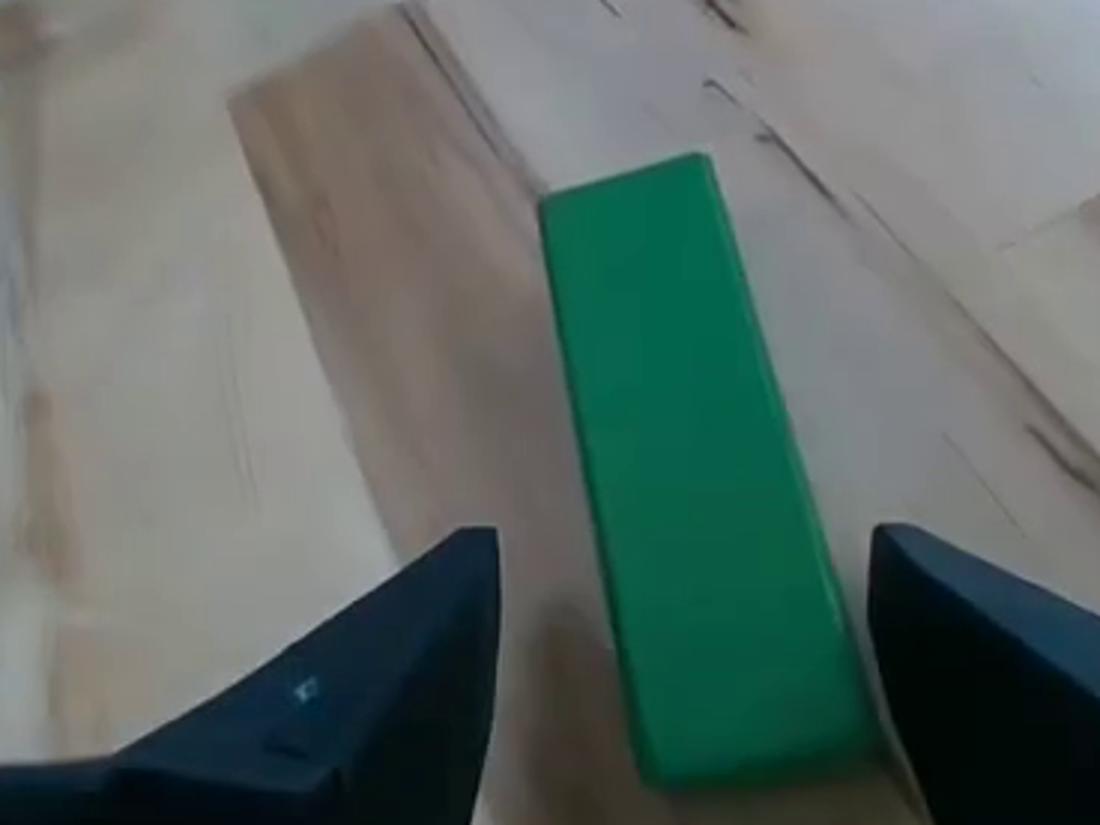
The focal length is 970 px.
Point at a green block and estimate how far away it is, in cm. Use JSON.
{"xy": [748, 694], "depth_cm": 9.9}
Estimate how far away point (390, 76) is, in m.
0.17
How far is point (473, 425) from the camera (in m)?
0.14
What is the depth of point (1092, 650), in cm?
7.5
